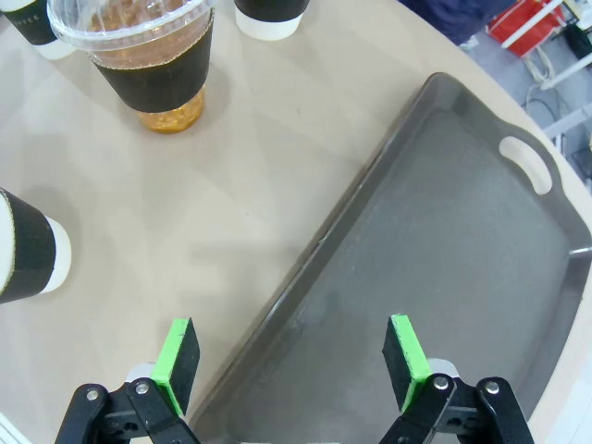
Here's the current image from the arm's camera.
Q: Can you measure the surface at (369, 394) to the surface at (356, 345)? Roughly is fine.
A: 2 in
Q: In this picture, how far from the camera is the surface at (191, 177)? Roughly is fine.
A: 10 in
Q: camera to the surface at (338, 125) distance pls
Roughly is fine.
A: 11 in
Q: Tell me the distance from the camera to the surface at (393, 417). Roughly is fine.
A: 10 in
Q: Distance between the surface at (551, 117) and the surface at (191, 177) please
Roughly is fine.
A: 84 in
Q: I want the one farther from the camera, the surface at (356, 345) or the surface at (517, 38).
A: the surface at (517, 38)
Q: Straight-line distance, the surface at (338, 125) to the surface at (517, 38)? Roughly is fine.
A: 76 in
